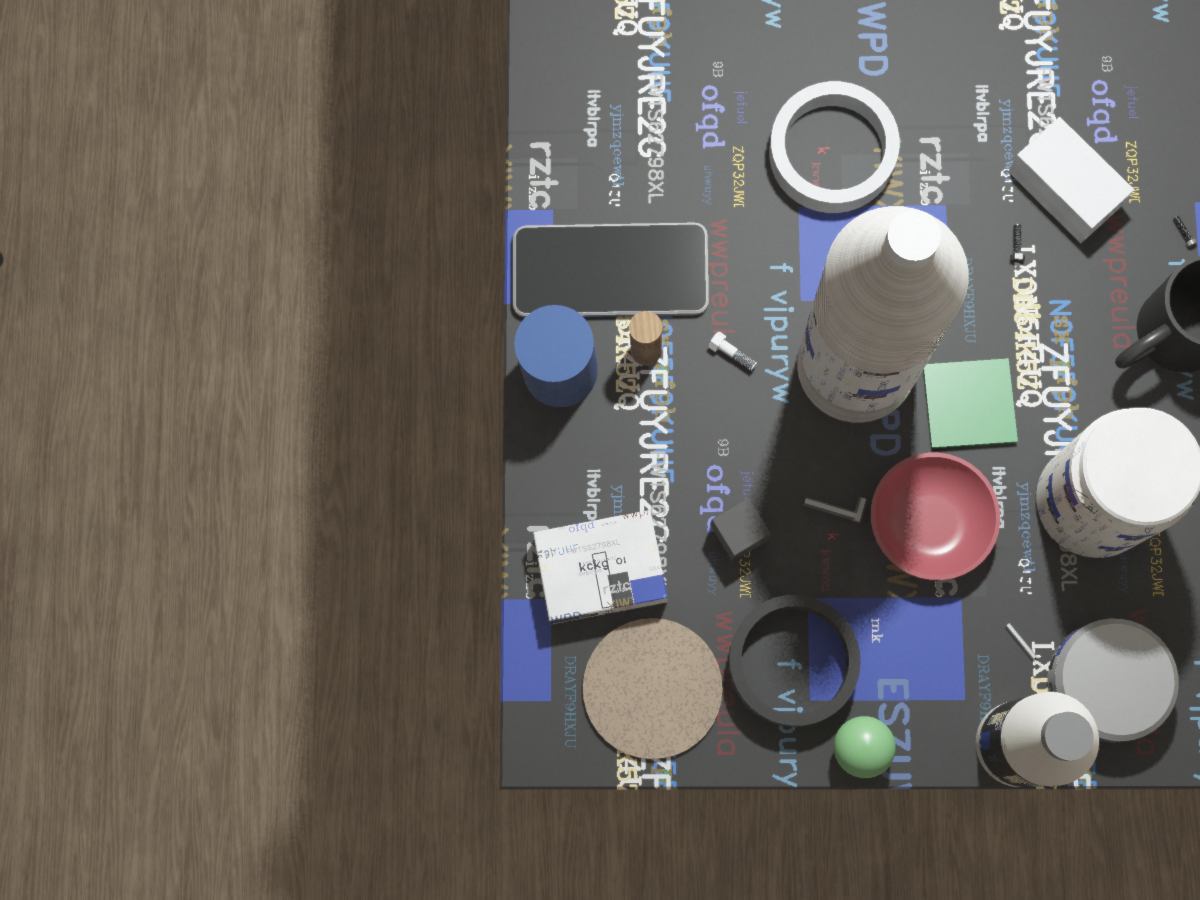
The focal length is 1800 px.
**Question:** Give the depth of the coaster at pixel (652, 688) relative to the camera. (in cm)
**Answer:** The camera is 129 centimeters from the coaster at pixel (652, 688).

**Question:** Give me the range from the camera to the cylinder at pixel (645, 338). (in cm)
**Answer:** The camera is 127 centimeters from the cylinder at pixel (645, 338).

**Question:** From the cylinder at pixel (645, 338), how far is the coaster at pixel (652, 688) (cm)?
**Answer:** Just about 25 centimeters.

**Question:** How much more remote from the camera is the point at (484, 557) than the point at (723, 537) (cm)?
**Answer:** I'd say 77 centimeters.

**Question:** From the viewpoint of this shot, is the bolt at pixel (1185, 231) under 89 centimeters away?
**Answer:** no

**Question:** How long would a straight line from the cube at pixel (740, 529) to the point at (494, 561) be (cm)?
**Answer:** Straight line: 81 centimeters.

